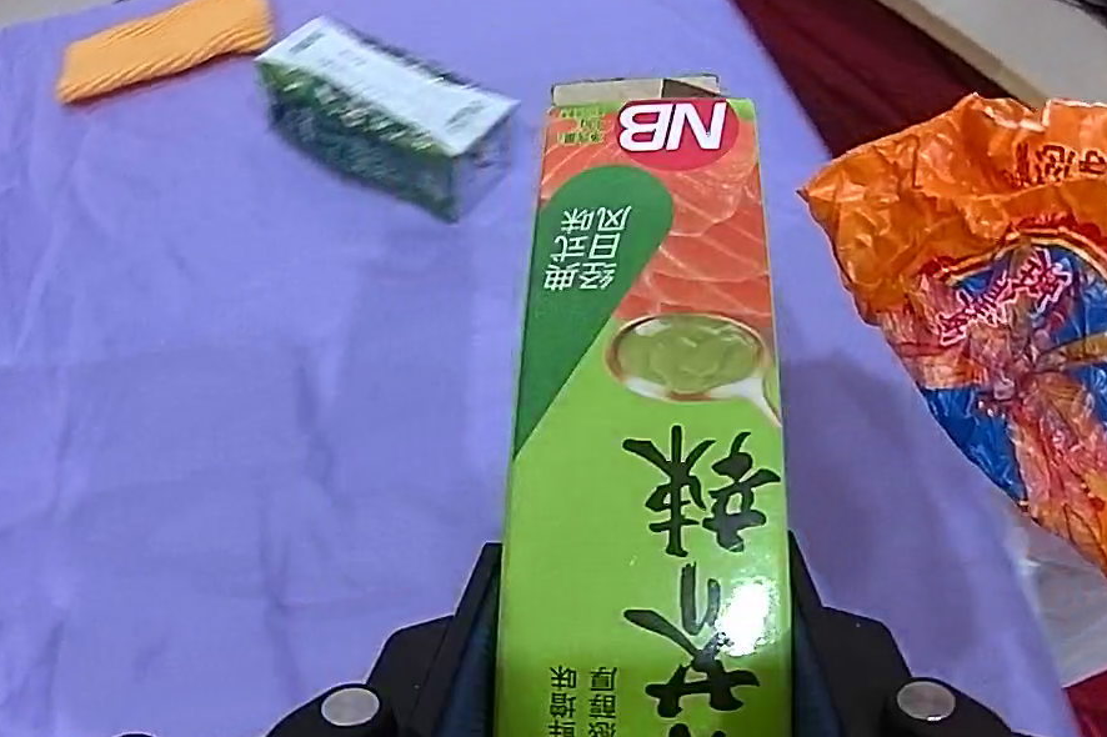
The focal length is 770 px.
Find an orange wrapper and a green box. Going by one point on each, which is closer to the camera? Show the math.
Orange wrapper: at (1051, 266), depth ≈ 15.5 cm
Green box: at (641, 706), depth ≈ 9.1 cm
Comparison: 9.1 < 15.5
Closer: green box
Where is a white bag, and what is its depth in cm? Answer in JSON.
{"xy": [1092, 621], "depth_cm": 30.4}
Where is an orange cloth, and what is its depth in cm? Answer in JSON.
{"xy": [218, 24], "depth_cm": 35.8}
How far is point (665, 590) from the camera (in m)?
0.097
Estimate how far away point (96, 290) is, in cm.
27.4
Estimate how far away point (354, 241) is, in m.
0.314
